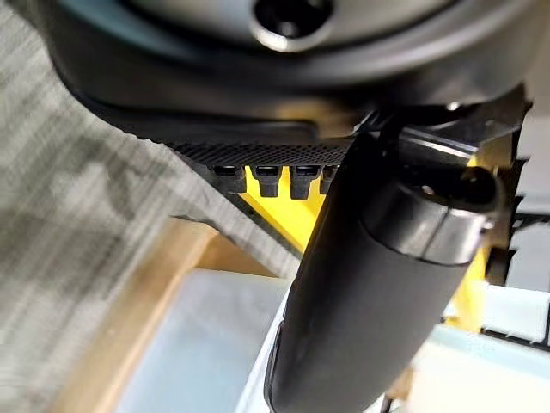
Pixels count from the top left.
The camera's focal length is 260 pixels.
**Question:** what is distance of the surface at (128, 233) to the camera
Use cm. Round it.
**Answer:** Approx. 59 centimeters

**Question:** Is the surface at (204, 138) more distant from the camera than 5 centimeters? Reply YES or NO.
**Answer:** YES

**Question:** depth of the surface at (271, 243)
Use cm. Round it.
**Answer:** Approx. 91 centimeters

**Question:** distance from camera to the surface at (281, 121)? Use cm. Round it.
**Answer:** Approx. 6 centimeters

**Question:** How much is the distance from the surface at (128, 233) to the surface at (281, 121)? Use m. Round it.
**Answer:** Approx. 0.65 meters

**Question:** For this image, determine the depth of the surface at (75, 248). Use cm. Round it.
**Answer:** Approx. 53 centimeters

